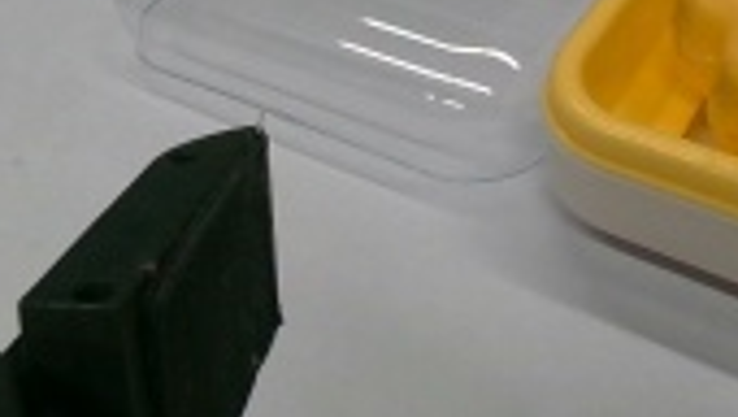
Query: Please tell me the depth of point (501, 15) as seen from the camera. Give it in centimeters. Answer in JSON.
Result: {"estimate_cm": 25.5}
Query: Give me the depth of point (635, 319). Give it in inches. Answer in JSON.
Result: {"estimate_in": 7.4}
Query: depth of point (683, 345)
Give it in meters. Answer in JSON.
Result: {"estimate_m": 0.182}
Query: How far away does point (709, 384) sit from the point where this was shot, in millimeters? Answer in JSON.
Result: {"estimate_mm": 176}
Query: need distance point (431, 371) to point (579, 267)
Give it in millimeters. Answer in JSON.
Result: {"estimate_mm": 39}
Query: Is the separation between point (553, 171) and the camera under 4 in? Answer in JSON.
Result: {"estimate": false}
